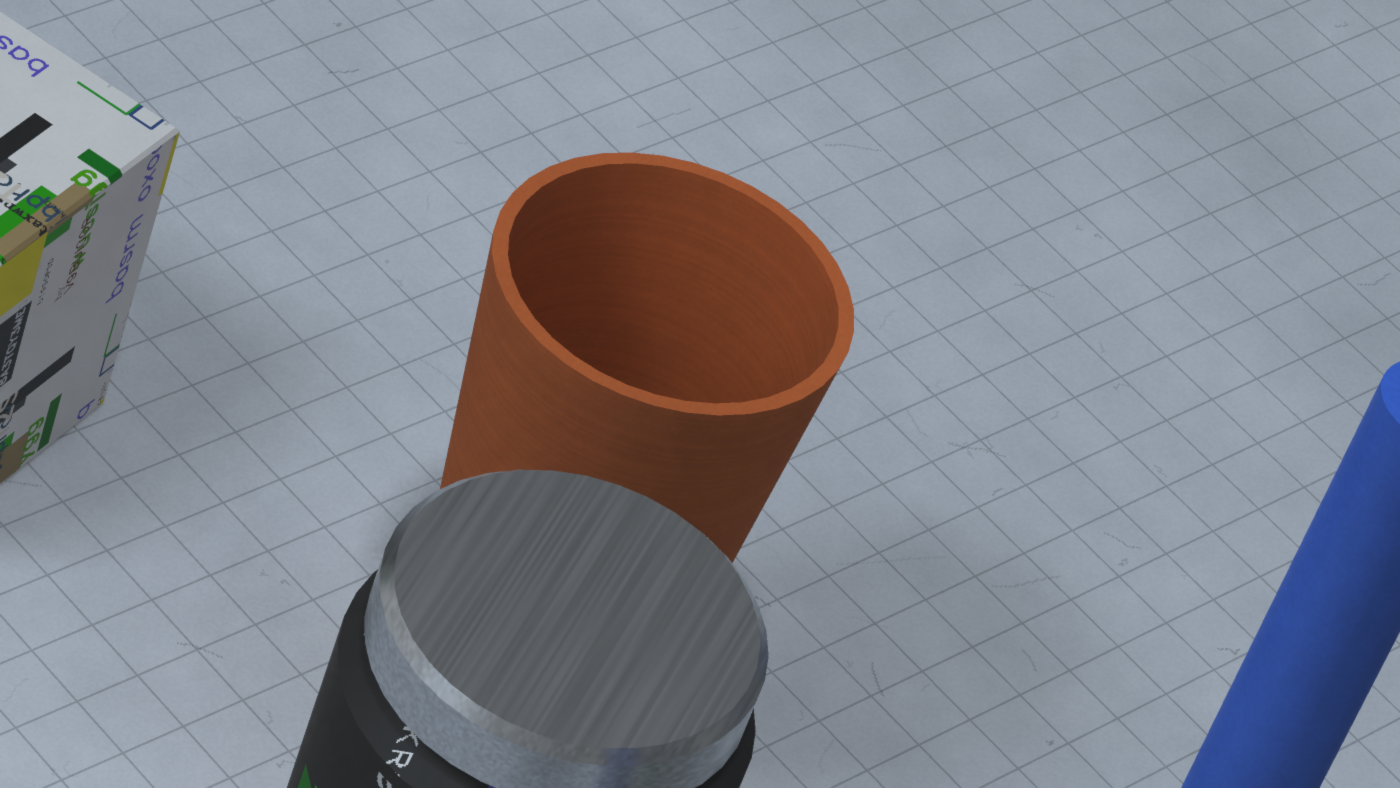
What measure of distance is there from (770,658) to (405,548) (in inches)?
8.30

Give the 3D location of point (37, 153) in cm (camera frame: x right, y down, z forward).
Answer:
(-12.4, -4.5, 107.8)

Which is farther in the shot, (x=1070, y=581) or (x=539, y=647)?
(x=1070, y=581)

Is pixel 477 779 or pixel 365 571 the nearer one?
pixel 477 779

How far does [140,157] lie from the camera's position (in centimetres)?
108.6

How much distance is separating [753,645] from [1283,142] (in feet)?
1.287

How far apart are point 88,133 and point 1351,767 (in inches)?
11.41

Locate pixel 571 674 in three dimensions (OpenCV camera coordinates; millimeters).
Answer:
(-21, 46, 934)

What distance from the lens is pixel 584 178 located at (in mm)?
1063

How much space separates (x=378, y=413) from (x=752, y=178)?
125mm

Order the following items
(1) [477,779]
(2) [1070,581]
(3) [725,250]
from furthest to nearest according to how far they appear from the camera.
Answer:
(2) [1070,581] > (3) [725,250] > (1) [477,779]

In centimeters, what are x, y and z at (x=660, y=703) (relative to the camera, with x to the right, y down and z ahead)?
(-0.6, 5.0, 93.5)

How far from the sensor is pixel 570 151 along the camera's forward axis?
1.239 meters

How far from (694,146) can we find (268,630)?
0.190 meters

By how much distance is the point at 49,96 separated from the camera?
109.0 cm

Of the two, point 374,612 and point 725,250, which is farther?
point 725,250

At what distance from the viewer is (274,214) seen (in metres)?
1.198

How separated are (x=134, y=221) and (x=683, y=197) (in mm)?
109

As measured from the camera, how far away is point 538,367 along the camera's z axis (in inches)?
40.44

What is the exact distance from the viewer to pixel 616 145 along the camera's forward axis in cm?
124.4

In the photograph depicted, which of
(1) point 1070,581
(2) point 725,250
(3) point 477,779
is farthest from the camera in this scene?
(1) point 1070,581

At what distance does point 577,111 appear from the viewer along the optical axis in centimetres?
124.9

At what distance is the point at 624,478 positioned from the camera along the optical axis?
1035 millimetres
